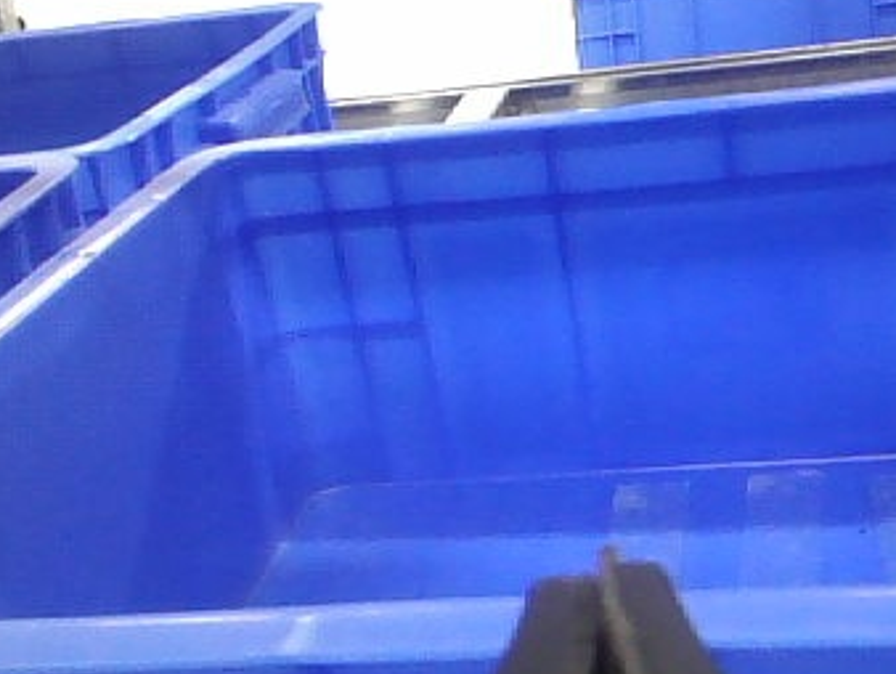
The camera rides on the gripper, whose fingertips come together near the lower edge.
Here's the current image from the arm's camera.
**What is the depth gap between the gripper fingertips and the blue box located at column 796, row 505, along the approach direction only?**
The remaining forward travel before the fingers are even with the blue box located at column 796, row 505 is 0.364 m.

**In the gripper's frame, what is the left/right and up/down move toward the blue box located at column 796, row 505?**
Aligning the claw with the blue box located at column 796, row 505 in the tool frame takes 0.083 m to the right and 0.184 m down.

